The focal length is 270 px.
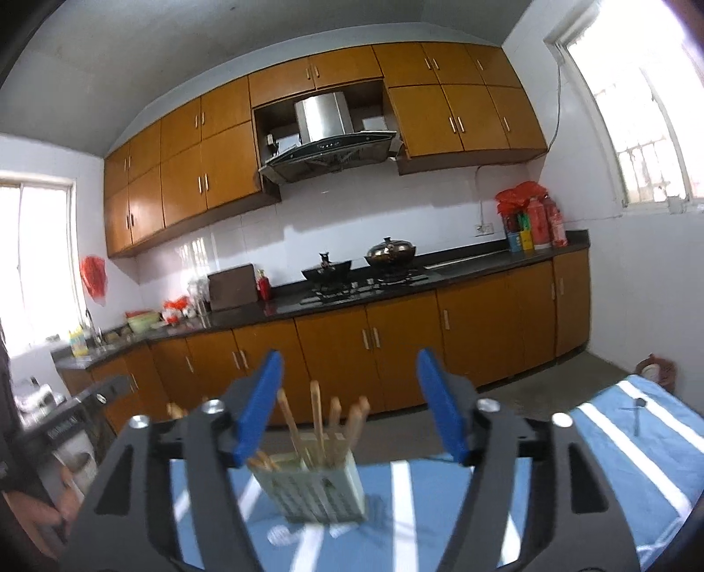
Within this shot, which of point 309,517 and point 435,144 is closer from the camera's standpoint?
point 309,517

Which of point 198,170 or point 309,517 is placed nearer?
point 309,517

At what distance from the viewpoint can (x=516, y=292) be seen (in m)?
1.333

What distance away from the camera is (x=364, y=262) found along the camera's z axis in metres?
1.920

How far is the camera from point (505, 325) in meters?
1.361

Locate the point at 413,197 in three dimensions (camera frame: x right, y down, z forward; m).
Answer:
(0.455, -0.647, 1.852)

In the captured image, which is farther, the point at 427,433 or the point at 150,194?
the point at 150,194

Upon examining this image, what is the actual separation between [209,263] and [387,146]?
1.612 m

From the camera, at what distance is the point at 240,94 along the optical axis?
143.5 centimetres

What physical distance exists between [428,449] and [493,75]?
2474 millimetres

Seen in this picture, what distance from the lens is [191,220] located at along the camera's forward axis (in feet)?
5.403

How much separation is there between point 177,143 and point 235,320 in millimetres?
1401

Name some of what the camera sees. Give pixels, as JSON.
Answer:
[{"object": "small dark utensil", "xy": [640, 403]}]

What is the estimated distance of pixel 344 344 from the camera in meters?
1.409

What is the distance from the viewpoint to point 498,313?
135.3cm

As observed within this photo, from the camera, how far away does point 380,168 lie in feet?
6.028

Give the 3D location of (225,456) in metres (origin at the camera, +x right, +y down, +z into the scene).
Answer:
(-0.037, 0.049, 0.061)

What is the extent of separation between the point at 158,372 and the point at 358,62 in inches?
101.60
